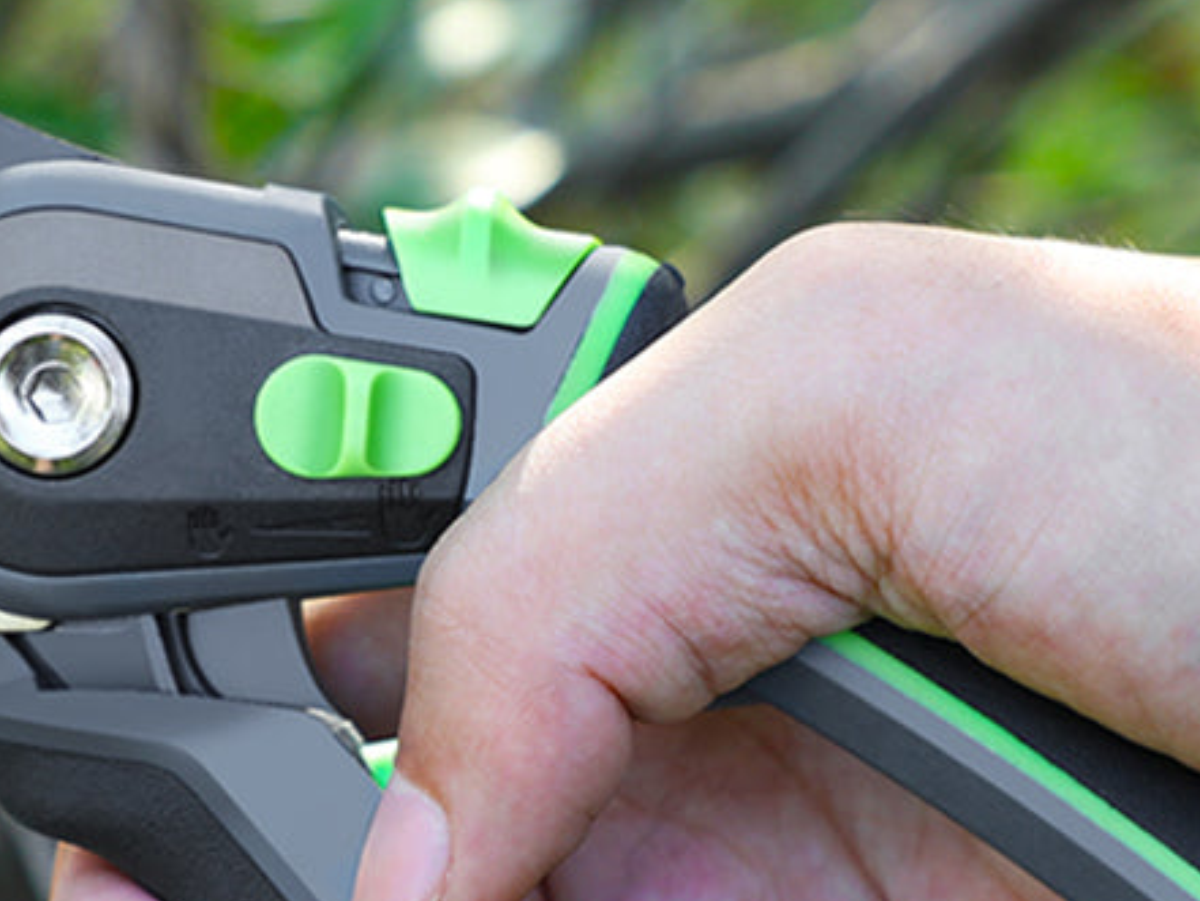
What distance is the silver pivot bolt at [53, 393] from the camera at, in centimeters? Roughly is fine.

25 cm

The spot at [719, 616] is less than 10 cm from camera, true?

no

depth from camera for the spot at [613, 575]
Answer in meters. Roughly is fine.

0.25 m

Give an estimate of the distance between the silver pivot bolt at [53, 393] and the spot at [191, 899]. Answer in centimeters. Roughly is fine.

4 cm

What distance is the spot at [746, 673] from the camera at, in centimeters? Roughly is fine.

26 cm

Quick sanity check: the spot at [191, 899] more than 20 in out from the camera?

no

